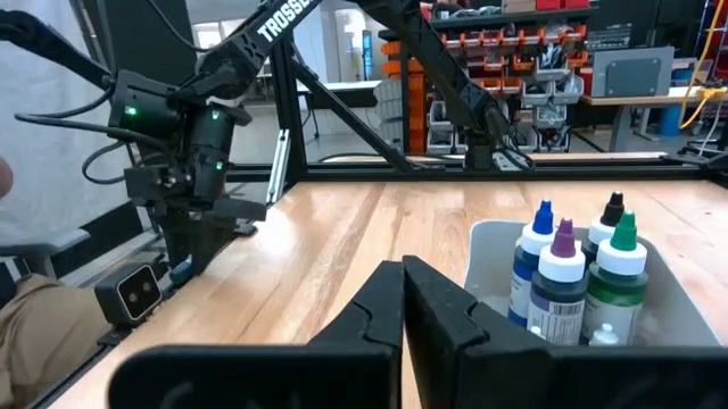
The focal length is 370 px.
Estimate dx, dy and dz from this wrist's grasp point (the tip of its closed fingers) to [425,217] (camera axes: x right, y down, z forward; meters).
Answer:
(0.078, -0.002, 0.439)

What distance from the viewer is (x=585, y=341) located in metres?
0.265

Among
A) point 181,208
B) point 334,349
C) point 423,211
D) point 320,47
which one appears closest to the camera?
point 334,349

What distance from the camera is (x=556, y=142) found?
6.730 feet

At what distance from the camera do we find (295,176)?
737mm

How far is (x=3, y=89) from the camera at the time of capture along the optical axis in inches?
66.31

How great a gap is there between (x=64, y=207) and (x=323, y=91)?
2.032 metres

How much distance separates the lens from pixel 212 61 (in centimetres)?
41.2

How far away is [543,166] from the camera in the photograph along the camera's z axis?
0.662m

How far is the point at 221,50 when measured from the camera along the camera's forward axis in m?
0.413

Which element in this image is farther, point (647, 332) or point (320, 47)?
point (320, 47)

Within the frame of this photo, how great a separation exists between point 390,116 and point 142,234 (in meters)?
1.928

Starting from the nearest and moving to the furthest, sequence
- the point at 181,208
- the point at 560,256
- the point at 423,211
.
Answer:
1. the point at 560,256
2. the point at 181,208
3. the point at 423,211

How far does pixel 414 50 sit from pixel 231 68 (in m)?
0.285

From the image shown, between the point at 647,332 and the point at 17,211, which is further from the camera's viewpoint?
the point at 17,211

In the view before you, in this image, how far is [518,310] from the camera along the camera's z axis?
0.982ft

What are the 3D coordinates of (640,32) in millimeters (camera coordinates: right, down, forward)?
(2665, -1691, 3541)

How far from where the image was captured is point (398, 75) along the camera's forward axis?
2464 millimetres

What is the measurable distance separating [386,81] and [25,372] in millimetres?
2372

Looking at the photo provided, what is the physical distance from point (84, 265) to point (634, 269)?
8.170 feet

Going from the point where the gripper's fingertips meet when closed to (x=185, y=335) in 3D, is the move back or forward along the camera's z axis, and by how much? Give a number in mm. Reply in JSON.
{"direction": "forward", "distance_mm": 236}

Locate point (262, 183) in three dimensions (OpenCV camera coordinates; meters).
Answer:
(-0.215, -0.048, 0.763)

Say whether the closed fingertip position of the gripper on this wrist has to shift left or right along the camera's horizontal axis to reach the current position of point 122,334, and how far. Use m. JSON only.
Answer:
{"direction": "left", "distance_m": 0.245}

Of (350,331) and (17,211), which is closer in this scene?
(350,331)

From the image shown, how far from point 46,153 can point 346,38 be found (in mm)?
3603

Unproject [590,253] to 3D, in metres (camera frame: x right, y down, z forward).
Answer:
(0.169, 0.036, 0.275)

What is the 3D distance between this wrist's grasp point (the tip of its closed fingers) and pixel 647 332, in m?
0.243
